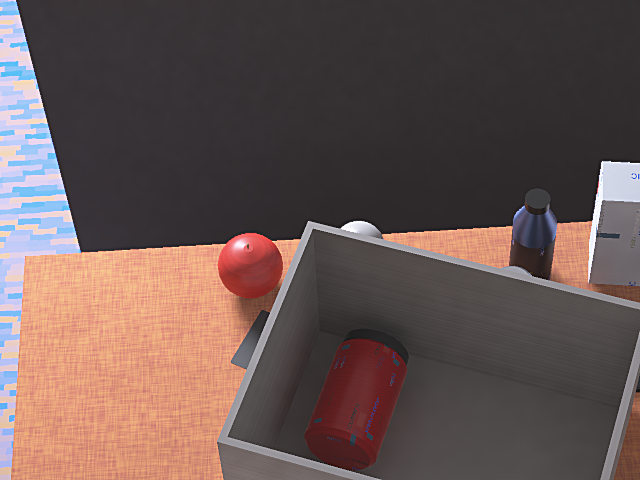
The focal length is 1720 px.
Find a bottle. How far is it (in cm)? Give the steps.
Position in the image: (534, 235)
Edge pixels: (512, 230), (555, 236)
Apparent size = sqrt((555 - 512)^2 + (236 - 230)^2) = 43 px
Real size: about 5.3 cm
Depth = focal length * real size / apparent size = 1720 * 5.3 / 43 = 212.0 cm
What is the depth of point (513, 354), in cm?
203.1
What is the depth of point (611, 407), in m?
2.054
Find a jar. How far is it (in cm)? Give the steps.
Position in the image: (357, 400)
Edge pixels: (323, 386), (392, 411)
Apparent size = sqrt((392 - 323)^2 + (411 - 386)^2) = 73 px
Real size: about 8.5 cm
Depth = focal length * real size / apparent size = 1720 * 8.5 / 73 = 200.3 cm
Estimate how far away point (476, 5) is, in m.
2.386
